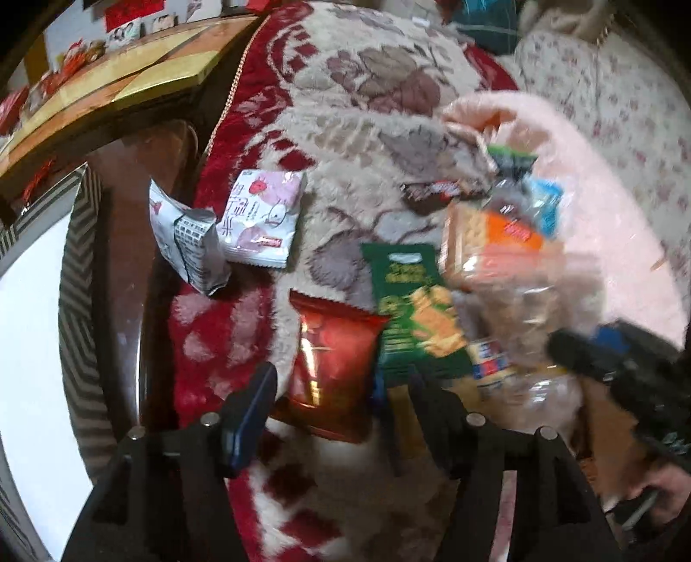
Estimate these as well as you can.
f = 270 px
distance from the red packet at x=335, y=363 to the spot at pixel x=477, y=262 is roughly 11.7 cm
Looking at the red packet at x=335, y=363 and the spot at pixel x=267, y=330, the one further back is the spot at pixel x=267, y=330.
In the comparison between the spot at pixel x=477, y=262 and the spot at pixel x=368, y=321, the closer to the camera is the spot at pixel x=368, y=321.
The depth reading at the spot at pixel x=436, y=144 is 27.2 cm.
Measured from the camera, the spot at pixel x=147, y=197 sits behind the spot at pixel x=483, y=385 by 2.6 cm.
